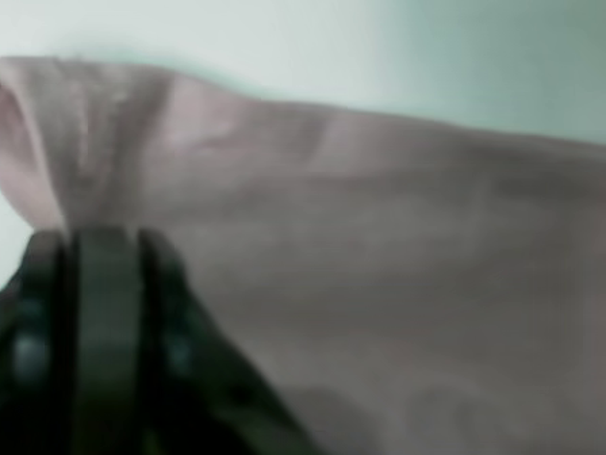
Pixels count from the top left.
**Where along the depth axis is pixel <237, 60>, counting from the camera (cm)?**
The depth is 17.7 cm.

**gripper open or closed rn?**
Looks closed, too blurry to be sure

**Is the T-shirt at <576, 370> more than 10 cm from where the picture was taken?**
Yes.

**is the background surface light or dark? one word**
Light

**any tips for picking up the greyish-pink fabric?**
Pinch an edge, lift slowly

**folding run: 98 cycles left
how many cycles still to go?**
98 cycles

